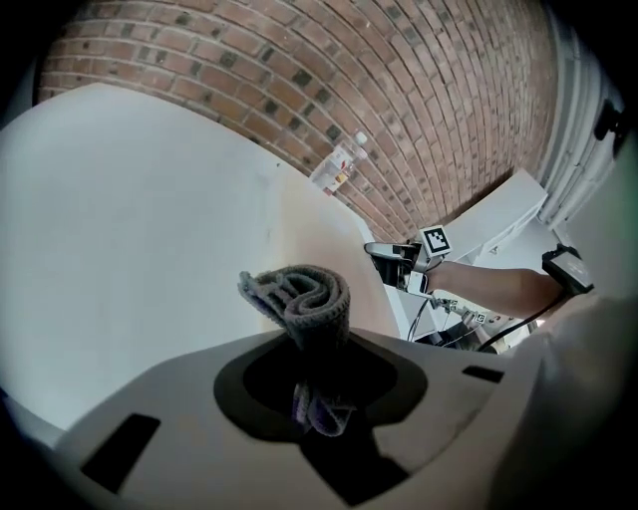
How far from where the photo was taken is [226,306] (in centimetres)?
14.6

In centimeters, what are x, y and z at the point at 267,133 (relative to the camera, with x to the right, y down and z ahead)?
(-15.2, -37.2, 37.7)

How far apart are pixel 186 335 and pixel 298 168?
1.815ft

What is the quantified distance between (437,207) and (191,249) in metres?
1.16

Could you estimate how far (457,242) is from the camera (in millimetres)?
782

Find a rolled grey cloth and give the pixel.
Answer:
(298, 296)

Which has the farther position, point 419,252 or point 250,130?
point 250,130

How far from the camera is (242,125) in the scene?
0.34m

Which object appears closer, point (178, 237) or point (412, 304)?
point (178, 237)

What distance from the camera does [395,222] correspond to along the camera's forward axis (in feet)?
2.81

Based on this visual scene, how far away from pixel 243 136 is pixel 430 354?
0.57 meters

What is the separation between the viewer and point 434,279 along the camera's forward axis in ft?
0.92

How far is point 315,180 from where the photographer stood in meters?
0.47

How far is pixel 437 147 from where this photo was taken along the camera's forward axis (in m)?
0.47

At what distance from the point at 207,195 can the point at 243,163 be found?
153mm

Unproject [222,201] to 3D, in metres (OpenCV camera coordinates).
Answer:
(-0.149, -0.084, 0.208)

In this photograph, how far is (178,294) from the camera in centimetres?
11.6

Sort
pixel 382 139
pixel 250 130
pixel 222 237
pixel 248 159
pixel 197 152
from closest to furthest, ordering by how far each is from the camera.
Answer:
pixel 222 237
pixel 197 152
pixel 248 159
pixel 250 130
pixel 382 139
